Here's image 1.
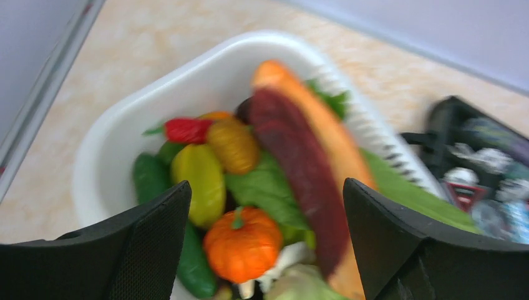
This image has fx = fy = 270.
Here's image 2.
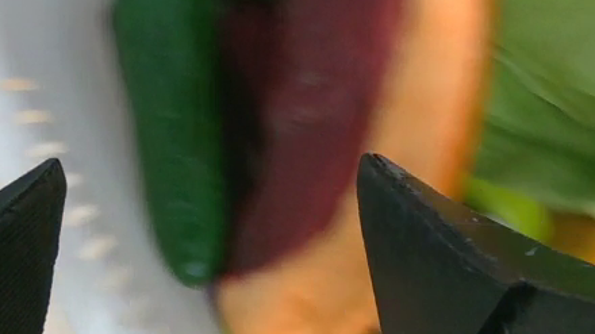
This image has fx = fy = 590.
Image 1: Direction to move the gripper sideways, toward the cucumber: left.
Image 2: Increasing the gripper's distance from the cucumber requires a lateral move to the right.
